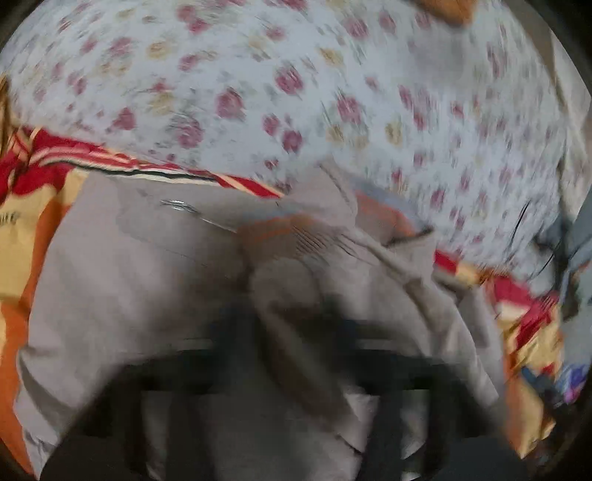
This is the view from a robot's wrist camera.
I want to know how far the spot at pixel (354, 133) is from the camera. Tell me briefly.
Depth: 19.6 cm.
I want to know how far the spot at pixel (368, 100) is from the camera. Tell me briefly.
Depth: 18.5 cm.
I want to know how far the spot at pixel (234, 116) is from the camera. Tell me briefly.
Depth: 17.9 cm.
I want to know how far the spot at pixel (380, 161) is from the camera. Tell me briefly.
Depth: 21.0 cm.
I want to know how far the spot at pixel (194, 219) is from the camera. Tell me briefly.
Depth: 15.3 cm.
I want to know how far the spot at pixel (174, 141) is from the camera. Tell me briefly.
Depth: 18.4 cm.
